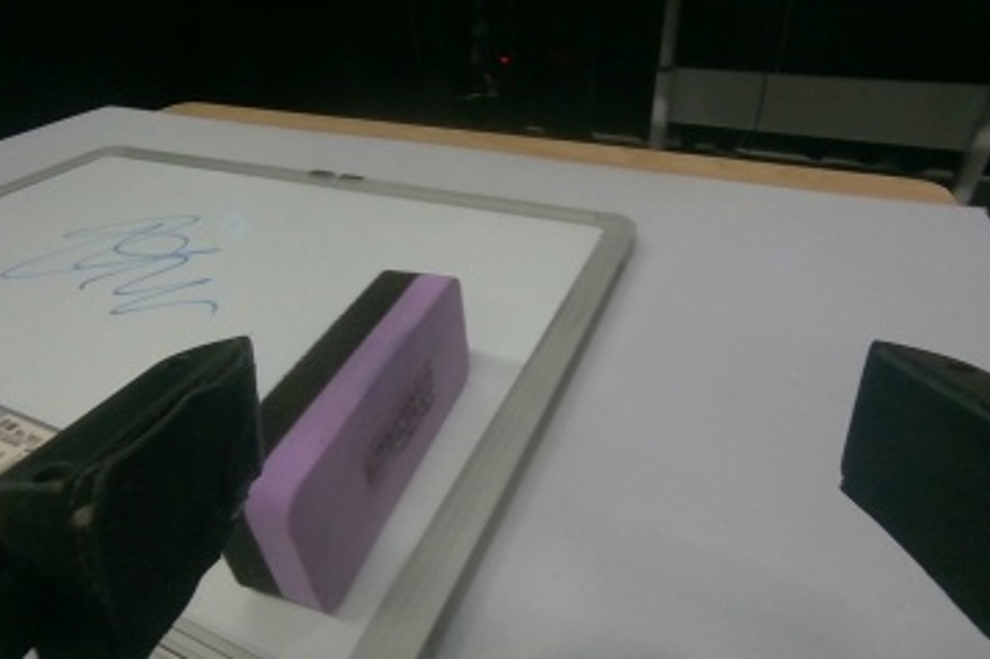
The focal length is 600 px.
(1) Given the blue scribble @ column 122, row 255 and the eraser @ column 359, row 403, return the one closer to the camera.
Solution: The eraser
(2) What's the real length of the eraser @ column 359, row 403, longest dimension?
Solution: ~0.111m
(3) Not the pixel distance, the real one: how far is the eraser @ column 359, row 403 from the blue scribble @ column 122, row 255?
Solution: ~0.263m
